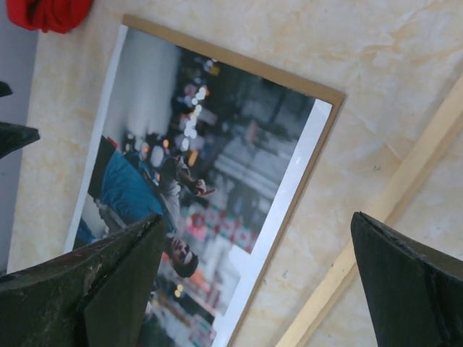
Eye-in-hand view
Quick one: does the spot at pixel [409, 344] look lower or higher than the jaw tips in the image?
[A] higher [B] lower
B

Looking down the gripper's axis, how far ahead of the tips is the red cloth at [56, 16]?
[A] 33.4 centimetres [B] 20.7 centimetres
A

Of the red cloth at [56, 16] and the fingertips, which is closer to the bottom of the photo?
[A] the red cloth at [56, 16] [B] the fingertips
B

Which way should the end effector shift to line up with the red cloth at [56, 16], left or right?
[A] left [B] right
A

